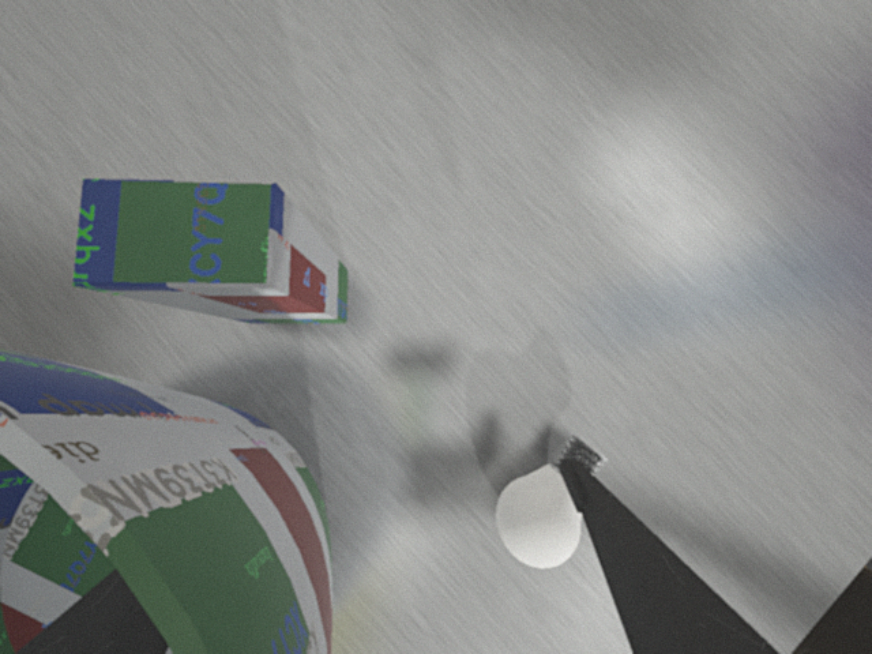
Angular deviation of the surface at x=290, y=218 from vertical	0 deg
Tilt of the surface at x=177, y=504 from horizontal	81 deg
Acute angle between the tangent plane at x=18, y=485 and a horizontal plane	75 deg
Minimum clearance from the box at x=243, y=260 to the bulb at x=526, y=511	0.098 m
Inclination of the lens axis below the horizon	84 deg
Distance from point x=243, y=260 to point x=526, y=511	0.125 m
